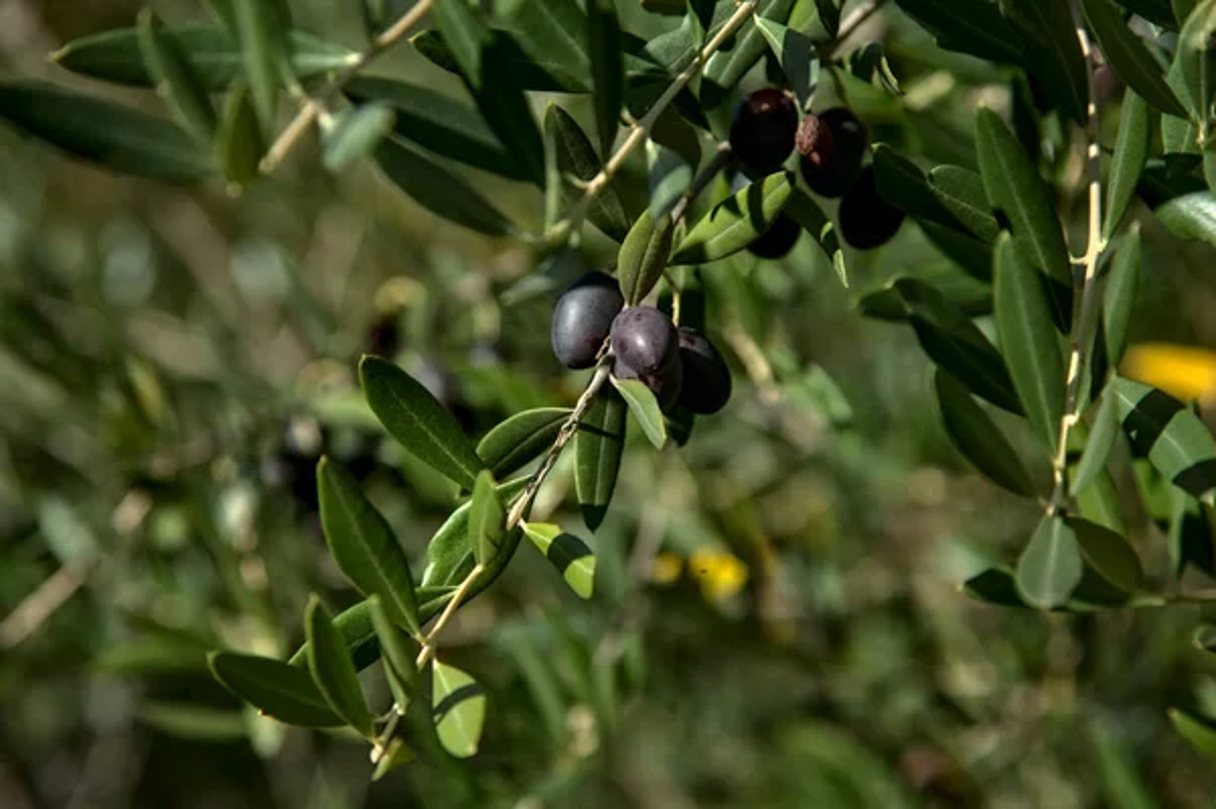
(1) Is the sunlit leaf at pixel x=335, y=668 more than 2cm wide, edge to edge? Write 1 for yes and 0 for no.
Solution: 0
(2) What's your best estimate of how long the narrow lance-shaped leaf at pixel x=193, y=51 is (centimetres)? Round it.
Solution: 6cm
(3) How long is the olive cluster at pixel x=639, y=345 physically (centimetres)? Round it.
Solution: 4cm
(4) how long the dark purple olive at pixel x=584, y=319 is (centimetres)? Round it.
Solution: 2cm
